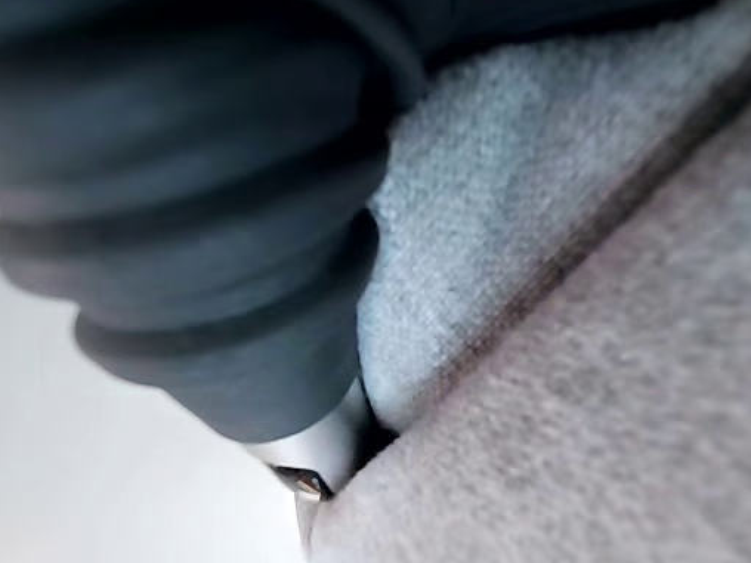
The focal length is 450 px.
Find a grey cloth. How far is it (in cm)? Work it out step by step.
Location: (535, 144)
Endpoints: (512, 47), (650, 191)
Size in the image = sqrt((650 - 512)^2 + (191 - 47)^2) = 199 px
True size: about 2.6 cm
Depth = focal length * true size / size in the image = 450 * 2.6 / 199 = 5.9 cm
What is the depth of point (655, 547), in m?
0.048
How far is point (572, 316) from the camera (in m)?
0.061
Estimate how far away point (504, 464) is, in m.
0.065
